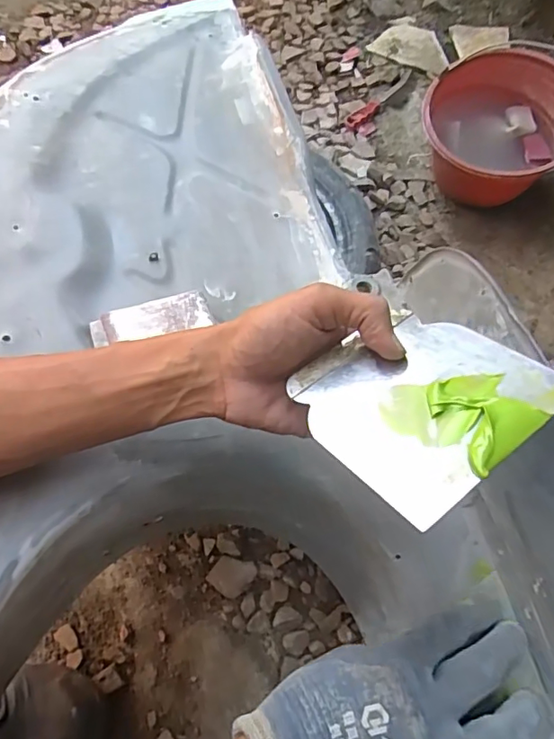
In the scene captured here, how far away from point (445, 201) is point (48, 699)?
94.7 cm

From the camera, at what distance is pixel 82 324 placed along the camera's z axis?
41.4 cm

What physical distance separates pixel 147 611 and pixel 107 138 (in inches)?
22.40

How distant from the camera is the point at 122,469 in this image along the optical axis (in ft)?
1.250

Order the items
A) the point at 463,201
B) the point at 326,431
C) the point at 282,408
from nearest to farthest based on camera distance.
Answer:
the point at 326,431 → the point at 282,408 → the point at 463,201

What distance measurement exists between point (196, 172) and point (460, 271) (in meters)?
0.289

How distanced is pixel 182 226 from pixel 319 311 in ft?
0.753

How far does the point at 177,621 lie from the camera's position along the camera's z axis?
0.698 meters

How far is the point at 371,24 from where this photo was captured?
1131 millimetres

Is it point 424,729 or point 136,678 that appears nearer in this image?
point 424,729

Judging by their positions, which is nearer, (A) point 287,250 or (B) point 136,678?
(A) point 287,250

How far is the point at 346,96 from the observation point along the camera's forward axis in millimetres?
1065

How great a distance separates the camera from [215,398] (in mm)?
336

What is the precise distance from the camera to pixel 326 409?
30.8 centimetres

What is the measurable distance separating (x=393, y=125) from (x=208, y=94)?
572 millimetres

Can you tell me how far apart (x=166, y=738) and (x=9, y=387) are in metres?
0.532

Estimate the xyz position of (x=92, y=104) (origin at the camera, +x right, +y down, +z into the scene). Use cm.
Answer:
(-19.7, -28.2, 54.4)

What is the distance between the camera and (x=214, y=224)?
0.492m

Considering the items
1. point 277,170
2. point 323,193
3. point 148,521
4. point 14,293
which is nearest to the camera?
point 14,293

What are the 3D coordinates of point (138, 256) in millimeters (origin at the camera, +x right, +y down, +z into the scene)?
(-123, -100, 462)

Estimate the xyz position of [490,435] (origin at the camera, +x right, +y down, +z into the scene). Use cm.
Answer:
(10.2, 3.1, 27.0)

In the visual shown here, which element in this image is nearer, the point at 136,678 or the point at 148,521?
the point at 148,521

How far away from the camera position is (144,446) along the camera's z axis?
0.389 m
